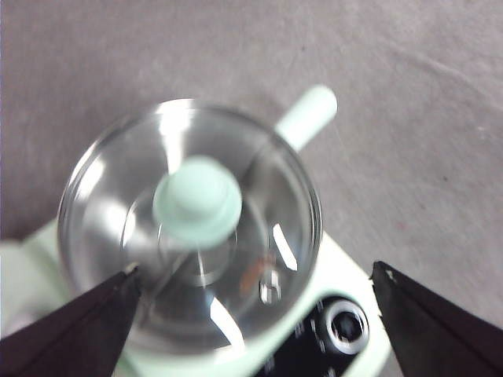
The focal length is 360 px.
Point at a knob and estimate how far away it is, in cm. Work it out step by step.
Location: (197, 200)
Edge pixels: (168, 173), (230, 235)
Span in pixels = sqrt((230 - 168)**2 + (235 - 173)**2) = 88 px
Physical span ~ 4.8 cm
Distance = focal length * physical span / span in pixels = 360 * 4.8 / 88 = 19.6 cm
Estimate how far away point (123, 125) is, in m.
0.235
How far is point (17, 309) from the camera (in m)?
0.231
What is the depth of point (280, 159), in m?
0.240
